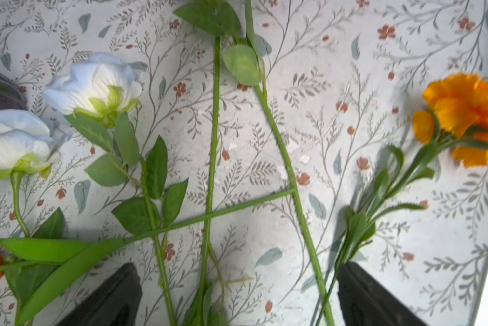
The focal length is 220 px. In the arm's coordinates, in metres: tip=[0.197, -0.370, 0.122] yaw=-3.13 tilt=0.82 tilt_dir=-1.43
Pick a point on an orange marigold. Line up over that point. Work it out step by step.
Orange marigold: at (479, 116)
Going straight down, the gripper lands at: (253, 251)
Gap right in the picture ≈ 0.177 m
Gap up in the picture ≈ 0.092 m
Picture right, in the arm's axes = (cos(yaw), sin(yaw)) = (cos(-3.13), sin(-3.13)) = (-1.000, -0.012)
Picture up, in the arm's axes = (-sin(yaw), cos(yaw)) = (0.012, -1.000)
Move = gap right × picture right + gap up × picture up = 0.177 × (-1.000, -0.012) + 0.092 × (0.012, -1.000) = (-0.176, -0.094) m
Target = tip + move = (0.197, -0.370) + (-0.176, -0.094) = (0.021, -0.464) m
Distance to move = √((-0.176)² + (-0.094)²) = 0.200 m
Already lined up (within 0.02 m)? 0.200 ≥ 0.02, so no
